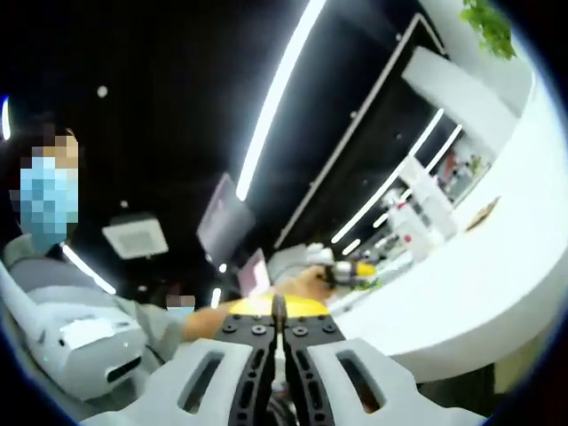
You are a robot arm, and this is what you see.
Check the photo: how much farther is pixel (381, 226) than pixel (418, 113), in m? 2.48m.
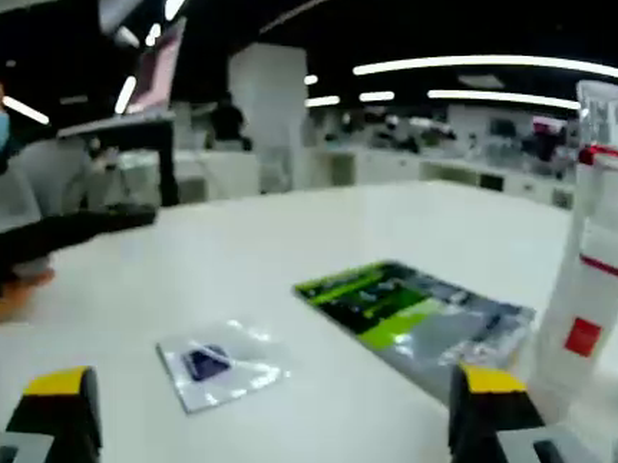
Check the photo: how much farther is pixel (66, 192) than pixel (382, 436), in m? 1.02m.
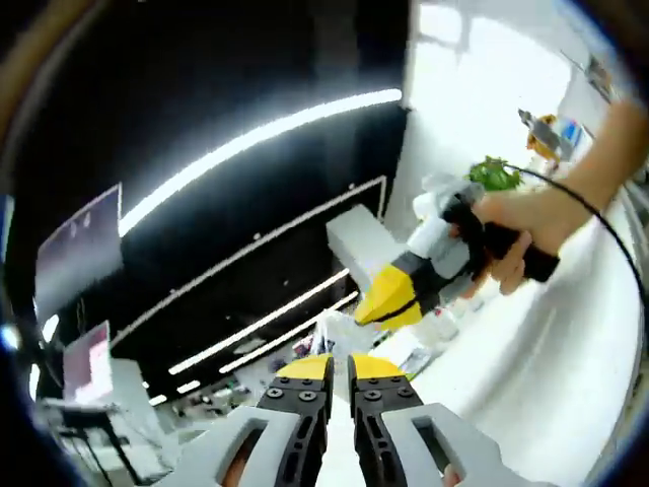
Check the photo: how much farther is pixel (354, 217) than pixel (411, 269), in m? 3.29m.
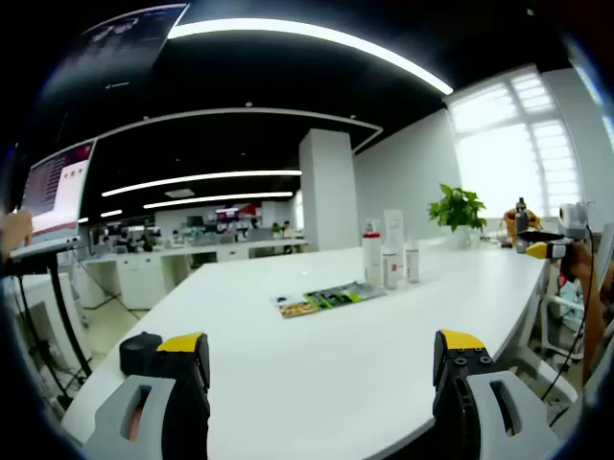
Check the photo: how much farther is pixel (321, 156) than pixel (346, 314), in m? 2.67m.
